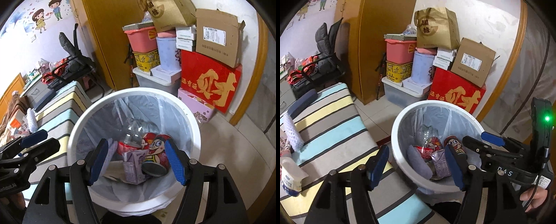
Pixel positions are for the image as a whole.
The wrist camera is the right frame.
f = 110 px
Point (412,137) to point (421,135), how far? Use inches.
1.5

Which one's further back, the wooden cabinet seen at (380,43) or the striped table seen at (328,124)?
wooden cabinet

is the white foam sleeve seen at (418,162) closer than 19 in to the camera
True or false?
true

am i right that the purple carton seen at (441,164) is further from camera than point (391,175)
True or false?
true

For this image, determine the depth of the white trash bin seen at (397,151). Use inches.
6.9

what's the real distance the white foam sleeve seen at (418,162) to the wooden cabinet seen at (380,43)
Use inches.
34.4

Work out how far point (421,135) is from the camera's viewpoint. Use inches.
13.3

